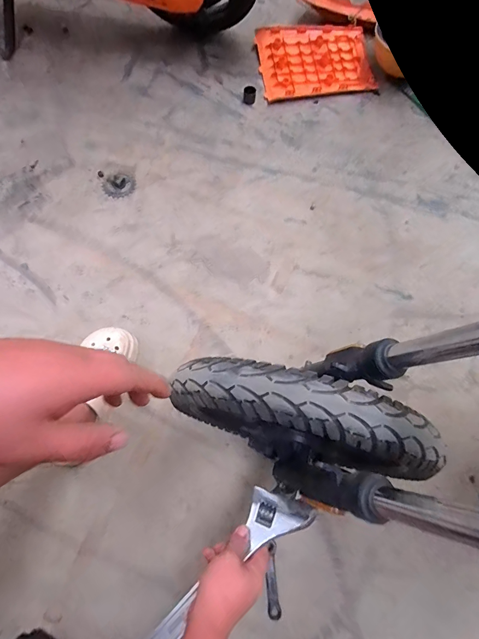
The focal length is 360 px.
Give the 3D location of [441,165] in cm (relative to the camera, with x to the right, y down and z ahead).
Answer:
(53.7, -40.9, 96.1)

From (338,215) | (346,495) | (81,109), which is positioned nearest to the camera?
(346,495)

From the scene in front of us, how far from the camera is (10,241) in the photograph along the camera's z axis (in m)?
0.855

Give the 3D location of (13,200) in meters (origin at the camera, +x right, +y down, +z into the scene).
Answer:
(-0.567, -0.298, 0.908)

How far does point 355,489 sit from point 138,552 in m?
0.494

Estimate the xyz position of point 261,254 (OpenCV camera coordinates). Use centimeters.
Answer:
(5.3, -15.7, 86.8)

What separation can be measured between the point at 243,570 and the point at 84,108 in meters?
1.161

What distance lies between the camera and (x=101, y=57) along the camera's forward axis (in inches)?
43.77

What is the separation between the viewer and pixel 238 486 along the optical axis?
2.259 ft

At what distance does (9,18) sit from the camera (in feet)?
3.552

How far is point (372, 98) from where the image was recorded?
1030 mm

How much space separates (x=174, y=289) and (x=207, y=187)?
0.297 m

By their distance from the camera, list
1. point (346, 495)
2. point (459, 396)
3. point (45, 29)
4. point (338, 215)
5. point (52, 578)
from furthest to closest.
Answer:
1. point (45, 29)
2. point (338, 215)
3. point (459, 396)
4. point (52, 578)
5. point (346, 495)

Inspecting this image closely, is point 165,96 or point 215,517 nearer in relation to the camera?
point 215,517

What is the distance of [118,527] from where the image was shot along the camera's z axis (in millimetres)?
665

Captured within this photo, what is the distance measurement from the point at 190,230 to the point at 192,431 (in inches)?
18.34

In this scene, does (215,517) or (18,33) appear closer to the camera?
(215,517)

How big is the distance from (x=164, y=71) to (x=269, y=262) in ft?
2.348

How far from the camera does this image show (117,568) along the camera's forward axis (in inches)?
25.18

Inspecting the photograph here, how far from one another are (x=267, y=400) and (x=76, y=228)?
70.9 cm

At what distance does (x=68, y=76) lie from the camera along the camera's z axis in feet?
3.610

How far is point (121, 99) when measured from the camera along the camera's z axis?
3.422 ft

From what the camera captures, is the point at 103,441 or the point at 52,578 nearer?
the point at 103,441
